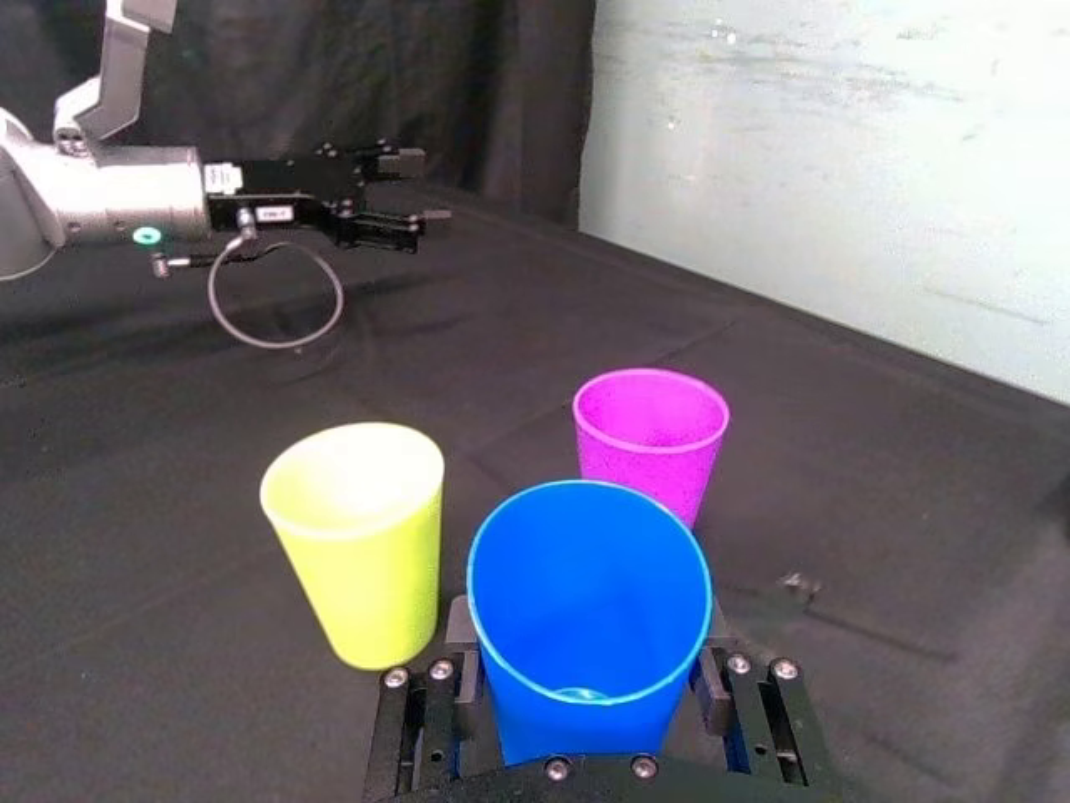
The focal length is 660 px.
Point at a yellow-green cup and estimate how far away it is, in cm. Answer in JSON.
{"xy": [351, 497], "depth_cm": 26.1}
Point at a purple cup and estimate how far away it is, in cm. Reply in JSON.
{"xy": [652, 425], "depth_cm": 31.2}
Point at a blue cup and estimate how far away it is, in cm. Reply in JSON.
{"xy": [589, 581], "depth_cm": 18.5}
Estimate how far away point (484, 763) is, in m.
0.225
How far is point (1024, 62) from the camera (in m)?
0.587
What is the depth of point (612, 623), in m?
0.189
